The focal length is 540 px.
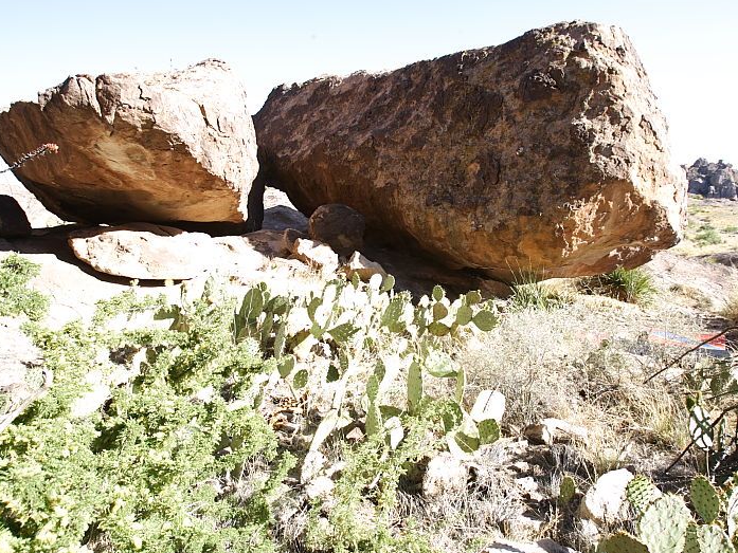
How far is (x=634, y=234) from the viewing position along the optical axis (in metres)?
4.76

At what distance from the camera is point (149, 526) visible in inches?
62.4

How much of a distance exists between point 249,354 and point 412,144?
129 inches

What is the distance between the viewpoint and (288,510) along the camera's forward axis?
6.75ft

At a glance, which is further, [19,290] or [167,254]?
[167,254]

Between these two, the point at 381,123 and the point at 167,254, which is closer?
the point at 167,254

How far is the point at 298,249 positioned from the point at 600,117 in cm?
282

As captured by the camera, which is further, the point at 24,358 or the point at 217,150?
the point at 217,150

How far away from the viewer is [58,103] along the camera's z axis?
11.5 feet

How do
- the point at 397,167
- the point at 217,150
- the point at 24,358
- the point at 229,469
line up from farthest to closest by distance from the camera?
the point at 397,167 > the point at 217,150 > the point at 24,358 > the point at 229,469

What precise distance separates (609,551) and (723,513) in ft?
2.06

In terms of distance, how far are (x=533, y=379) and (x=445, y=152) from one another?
8.41 feet

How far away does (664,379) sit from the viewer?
3273 millimetres

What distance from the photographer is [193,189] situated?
438cm

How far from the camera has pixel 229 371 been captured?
2.42m

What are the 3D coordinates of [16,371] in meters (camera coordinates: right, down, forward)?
(-1.64, 0.44, 2.56)

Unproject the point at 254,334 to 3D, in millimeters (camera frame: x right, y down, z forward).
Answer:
(-678, 346, 3224)

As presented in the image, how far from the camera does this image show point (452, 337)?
13.0 feet

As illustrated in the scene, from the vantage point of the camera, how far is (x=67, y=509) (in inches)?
56.6

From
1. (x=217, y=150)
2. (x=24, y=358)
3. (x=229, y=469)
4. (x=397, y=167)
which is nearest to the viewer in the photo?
(x=229, y=469)

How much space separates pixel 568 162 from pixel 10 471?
4.19 meters

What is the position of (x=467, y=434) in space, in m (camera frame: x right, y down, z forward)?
(0.43, 0.69, 2.35)

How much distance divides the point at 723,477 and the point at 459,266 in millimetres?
3659
